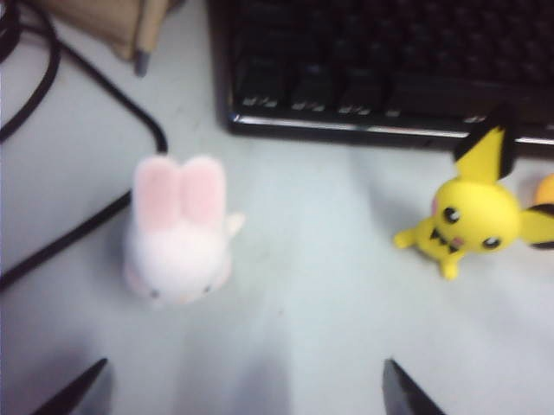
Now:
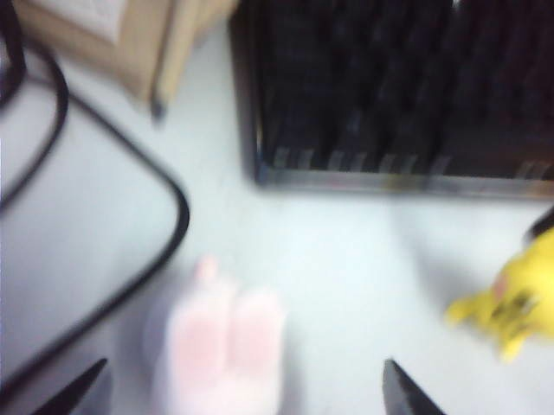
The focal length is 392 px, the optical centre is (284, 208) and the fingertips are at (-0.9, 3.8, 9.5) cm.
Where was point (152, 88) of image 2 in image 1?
[134, 45]
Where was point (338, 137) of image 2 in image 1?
[299, 81]
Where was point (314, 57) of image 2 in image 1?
[280, 11]
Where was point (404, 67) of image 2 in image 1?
[362, 23]
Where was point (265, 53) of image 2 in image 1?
[235, 10]
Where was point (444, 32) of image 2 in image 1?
out of view
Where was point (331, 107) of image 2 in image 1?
[294, 55]
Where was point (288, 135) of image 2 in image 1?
[254, 77]
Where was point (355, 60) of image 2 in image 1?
[318, 12]
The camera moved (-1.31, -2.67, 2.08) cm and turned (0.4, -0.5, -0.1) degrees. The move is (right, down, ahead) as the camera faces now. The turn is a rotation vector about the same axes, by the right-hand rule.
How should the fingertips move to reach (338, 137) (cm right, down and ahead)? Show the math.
In image 1: (299, 81)
Lens distortion: small
Corrected for the turn = (299, 81) rotated by (-0.4, 0.5, 0.1) degrees = (303, 84)
Disparity in y = 84 - 137 = -53 px
Pixels from centre = 84 - 208 = -124 px
Depth = (focal length × move down - pixels from centre × move ahead) / disparity = (392 × (-2.67) - (-124) × 2.08) / (-53) = (-1046.64 - (-257.92)) / (-53) = -788.72 / (-53) = 14.9 cm
Right of the camera = (x - centre x) × depth / focal length = (338 - 284) × 14.9 / 392 = 2.1 cm
Down from the camera = (y - centre y) × depth / focal length = (137 - 208) × 14.9 / 392 = -2.7 cm
From the fingertips = (right, down, depth) - fingertips = (2.1, -2.7, 14.9) - (-0.9, 3.8, 9.5) = (3.0, -6.5, 5.4) cm
Between the fingers? no
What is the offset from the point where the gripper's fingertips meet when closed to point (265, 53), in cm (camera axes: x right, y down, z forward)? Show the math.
In image 1: (235, 10)
Lens distortion: small
Corrected for the turn = (235, 10) rotated by (-0.4, 0.5, 0.1) degrees = (239, 14)
Disparity in y = 14 - 53 = -39 px
Pixels from centre = 14 - 208 = -194 px
Depth = (focal length × move down - pixels from centre × move ahead) / disparity = (392 × (-2.67) - (-194) × 2.08) / (-39) = (-1046.64 - (-403.52)) / (-39) = -643.12 / (-39) = 16.5 cm
Right of the camera = (x - centre x) × depth / focal length = (265 - 284) × 16.5 / 392 = -0.8 cm
Down from the camera = (y - centre y) × depth / focal length = (53 - 208) × 16.5 / 392 = -6.5 cm
From the fingertips = (right, down, depth) - fingertips = (-0.8, -6.5, 16.5) - (-0.9, 3.8, 9.5) = (0.1, -10.3, 7.0) cm
Between the fingers? no
